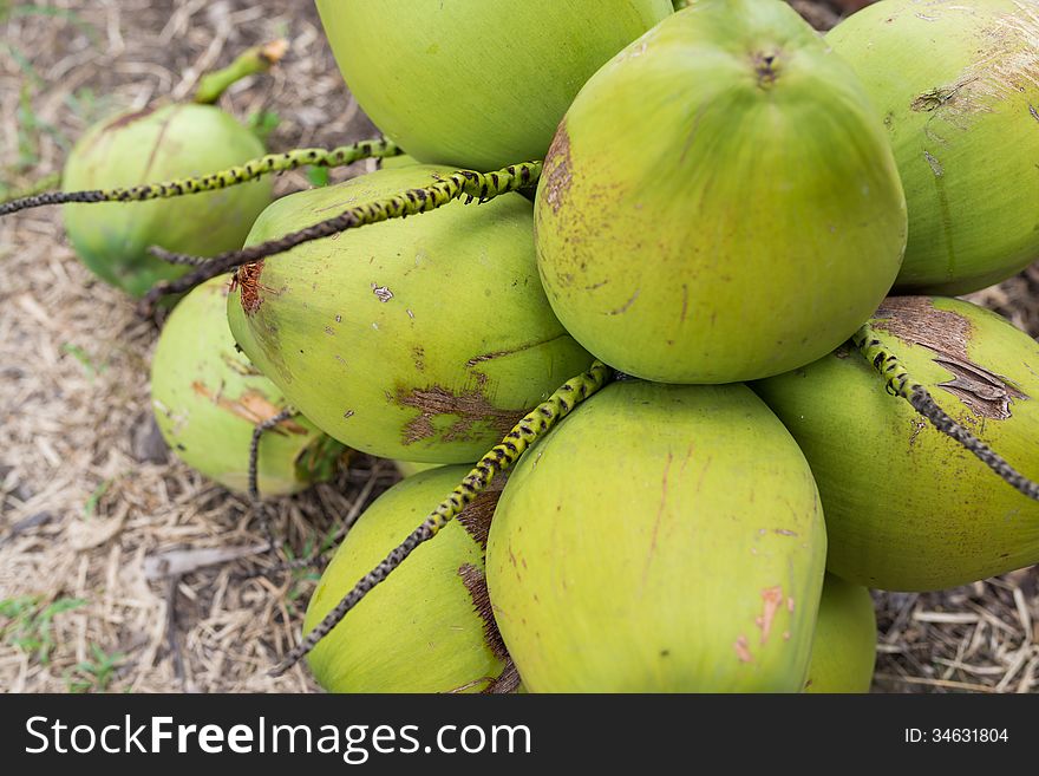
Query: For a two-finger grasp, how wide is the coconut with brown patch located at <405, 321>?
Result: about 15.8 cm
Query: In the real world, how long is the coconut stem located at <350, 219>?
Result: about 21.1 cm
